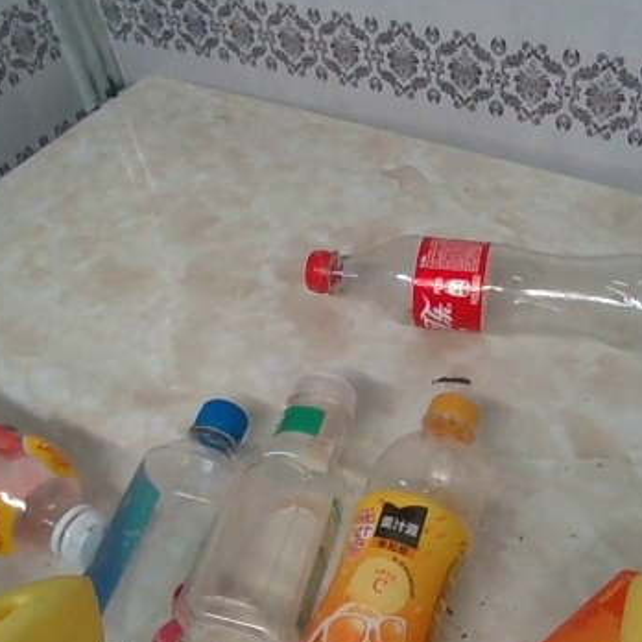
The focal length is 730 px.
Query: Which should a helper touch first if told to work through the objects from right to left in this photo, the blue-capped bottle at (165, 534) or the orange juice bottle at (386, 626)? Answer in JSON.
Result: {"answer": "the orange juice bottle"}
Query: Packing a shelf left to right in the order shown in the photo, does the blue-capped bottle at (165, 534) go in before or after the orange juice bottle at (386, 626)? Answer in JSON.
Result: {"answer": "before"}
